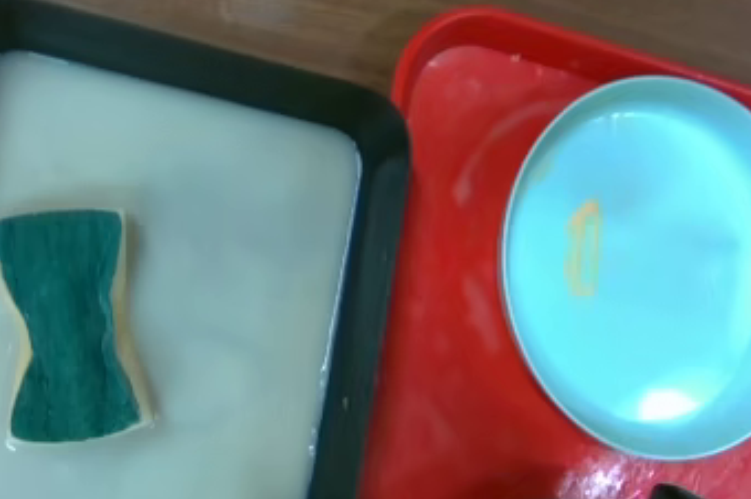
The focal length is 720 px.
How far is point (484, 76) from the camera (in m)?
0.35
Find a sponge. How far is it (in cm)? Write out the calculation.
Position in the image: (82, 400)
Opposite edges: (57, 212), (82, 438)
Size in pixels = sqrt((82 - 57)^2 + (438 - 212)^2) = 227 px
Real size: about 8.5 cm
Distance = focal length * real size / size in pixels = 720 * 8.5 / 227 = 27.0 cm
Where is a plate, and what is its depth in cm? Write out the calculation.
Position in the image: (661, 237)
Opposite edges: (663, 78), (663, 458)
Size in pixels = 458 - 78 = 380 px
Real size: about 18.5 cm
Distance = focal length * real size / size in pixels = 720 * 18.5 / 380 = 35.1 cm
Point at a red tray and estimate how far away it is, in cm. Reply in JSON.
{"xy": [480, 449], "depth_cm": 33.7}
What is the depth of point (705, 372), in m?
0.36
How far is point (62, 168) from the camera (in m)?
0.30
